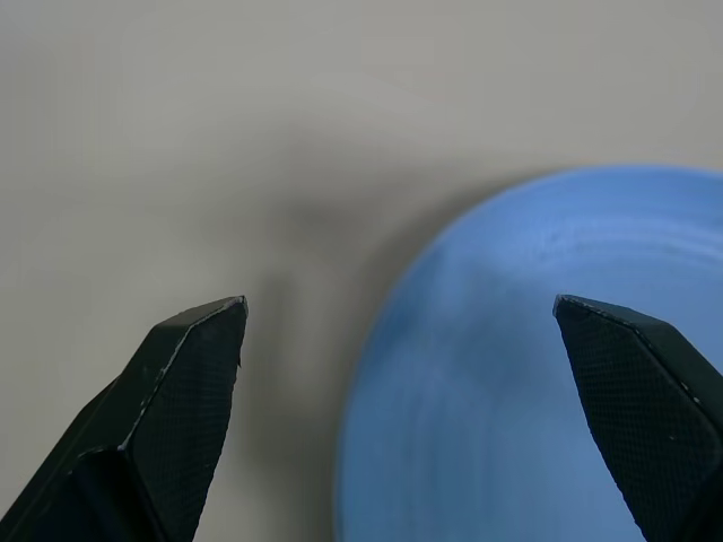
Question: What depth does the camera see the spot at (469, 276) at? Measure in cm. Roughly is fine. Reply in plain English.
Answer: From the viewpoint of this photo, the spot at (469, 276) is 13 cm away.

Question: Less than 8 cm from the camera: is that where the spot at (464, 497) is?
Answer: no

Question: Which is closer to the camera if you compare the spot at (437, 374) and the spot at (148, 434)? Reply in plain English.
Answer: The spot at (437, 374) and the spot at (148, 434) differ in depth, and the closer of them is the spot at (148, 434).

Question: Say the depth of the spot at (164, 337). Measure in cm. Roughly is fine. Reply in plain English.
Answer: The spot at (164, 337) appears at a camera distance of 7 cm.

